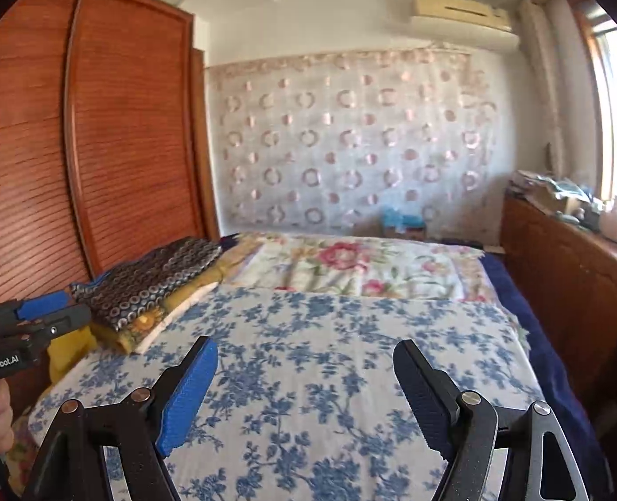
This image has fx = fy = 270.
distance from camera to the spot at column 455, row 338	339 millimeters
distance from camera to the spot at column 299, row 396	276 millimeters
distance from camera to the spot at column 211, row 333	390 millimeters
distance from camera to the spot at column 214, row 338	377 millimeters
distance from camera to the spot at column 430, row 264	1174 millimeters
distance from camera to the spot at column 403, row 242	1432 millimeters
